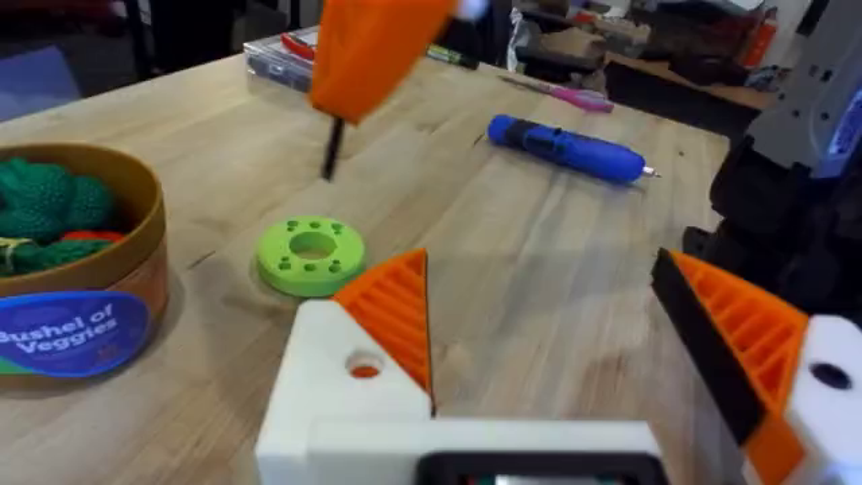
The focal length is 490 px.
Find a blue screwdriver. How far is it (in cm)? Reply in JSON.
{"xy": [579, 152], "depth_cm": 62.5}
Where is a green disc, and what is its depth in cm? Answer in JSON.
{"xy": [310, 247], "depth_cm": 42.5}
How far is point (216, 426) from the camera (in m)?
0.289
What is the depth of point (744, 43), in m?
1.540
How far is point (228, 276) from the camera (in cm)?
38.9
